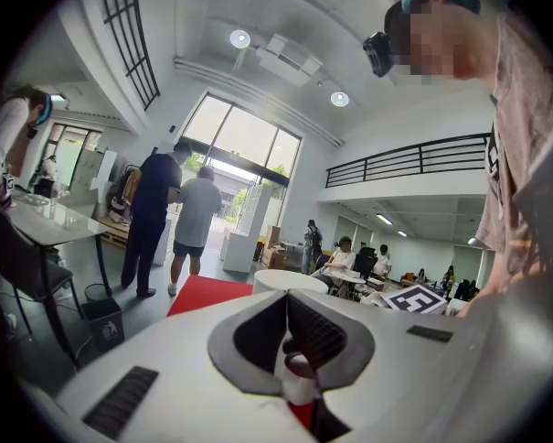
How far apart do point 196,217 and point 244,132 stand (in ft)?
10.170

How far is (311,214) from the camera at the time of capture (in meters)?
4.004

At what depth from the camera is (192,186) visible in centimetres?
129.8

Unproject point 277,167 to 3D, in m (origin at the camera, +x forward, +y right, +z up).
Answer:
(3.726, 0.020, 1.533)

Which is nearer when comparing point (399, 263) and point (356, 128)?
point (356, 128)

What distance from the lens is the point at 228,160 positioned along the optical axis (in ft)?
10.558

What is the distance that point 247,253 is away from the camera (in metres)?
2.418

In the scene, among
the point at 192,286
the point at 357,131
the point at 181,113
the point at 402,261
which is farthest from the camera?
the point at 402,261

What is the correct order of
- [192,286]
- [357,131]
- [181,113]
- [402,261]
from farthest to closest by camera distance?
[402,261], [357,131], [181,113], [192,286]

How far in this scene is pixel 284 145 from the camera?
3776mm

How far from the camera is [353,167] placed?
3375 mm

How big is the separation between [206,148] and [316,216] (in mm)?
3560

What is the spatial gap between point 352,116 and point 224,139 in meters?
4.002

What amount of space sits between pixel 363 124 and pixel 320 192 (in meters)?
2.524

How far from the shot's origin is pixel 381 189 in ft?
7.843

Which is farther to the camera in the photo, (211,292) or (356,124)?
(356,124)

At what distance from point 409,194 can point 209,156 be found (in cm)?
433.2

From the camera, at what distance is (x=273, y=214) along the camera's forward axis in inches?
147.84

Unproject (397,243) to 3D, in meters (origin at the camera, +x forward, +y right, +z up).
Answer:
(4.784, 5.259, -0.938)

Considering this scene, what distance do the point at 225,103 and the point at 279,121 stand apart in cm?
160.0

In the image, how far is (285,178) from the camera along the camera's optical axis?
3.775 m

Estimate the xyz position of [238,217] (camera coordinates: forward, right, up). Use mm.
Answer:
(3530, -1001, 109)
